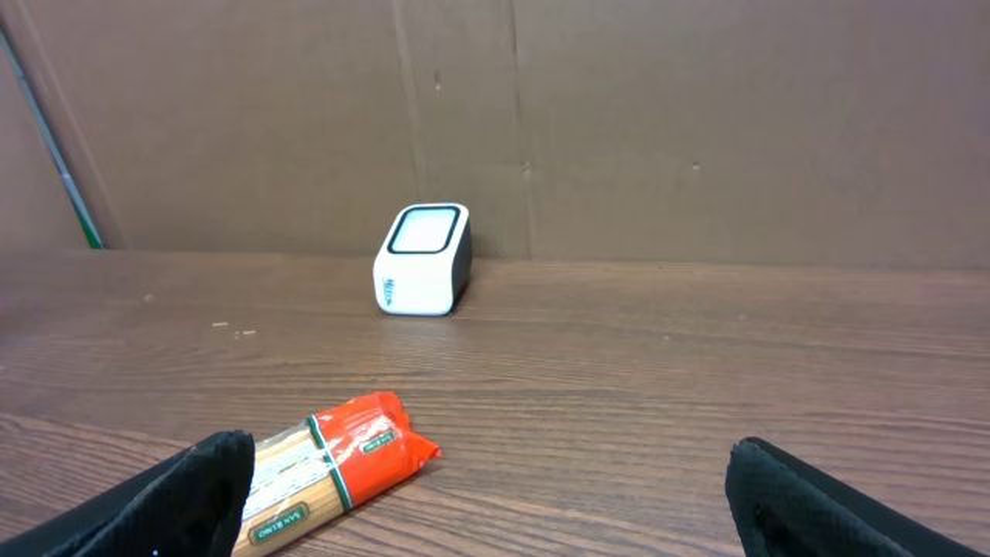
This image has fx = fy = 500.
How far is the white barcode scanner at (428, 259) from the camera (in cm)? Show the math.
True size ≈ 10.6 cm
Edges: (376, 259), (471, 259)
Size in the image = 471 − 376 = 95 px
Distance from the camera = focal length × true size / size in the image = 500 × 10.6 / 95 = 55.8 cm
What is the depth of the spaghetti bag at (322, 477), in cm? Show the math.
True size ≈ 6.4 cm
Edges: (295, 427), (341, 512)
Size in the image = √((341 − 295)² + (512 − 427)²) = 97 px
Distance from the camera = focal length × true size / size in the image = 500 × 6.4 / 97 = 33.0 cm
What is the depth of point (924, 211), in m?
0.50
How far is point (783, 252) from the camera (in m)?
0.56
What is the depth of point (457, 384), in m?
0.43
